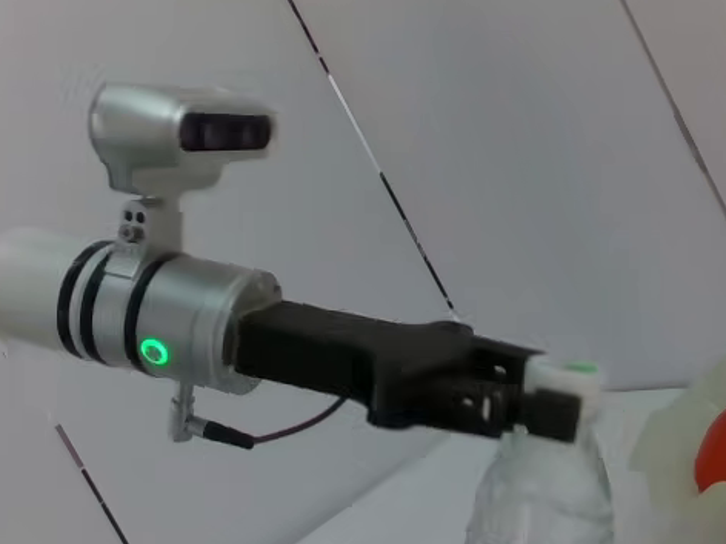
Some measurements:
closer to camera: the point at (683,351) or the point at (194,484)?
The point at (683,351).
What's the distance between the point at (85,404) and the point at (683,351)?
54.7 centimetres.
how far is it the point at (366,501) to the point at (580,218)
35.8 centimetres.
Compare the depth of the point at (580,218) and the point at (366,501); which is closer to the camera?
The point at (580,218).
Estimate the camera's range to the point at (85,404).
89.8 centimetres.
